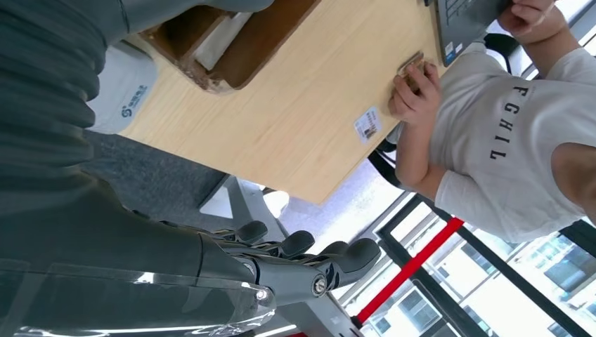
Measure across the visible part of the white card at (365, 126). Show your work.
Real size ≈ 5.3 cm
Endpoints: (358, 134), (377, 116)
Apparent size = √((377 − 358)² + (134 − 116)²) = 26 px
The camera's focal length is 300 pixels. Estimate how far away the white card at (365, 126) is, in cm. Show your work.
Depth = focal length × real size / apparent size = 300 × 5.3 / 26 = 61.2 cm
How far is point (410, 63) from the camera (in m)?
0.529
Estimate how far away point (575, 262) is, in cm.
295.6
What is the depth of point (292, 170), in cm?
54.5
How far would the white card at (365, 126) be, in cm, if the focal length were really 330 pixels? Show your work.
Depth = focal length × real size / apparent size = 330 × 5.3 / 26 = 67.3 cm
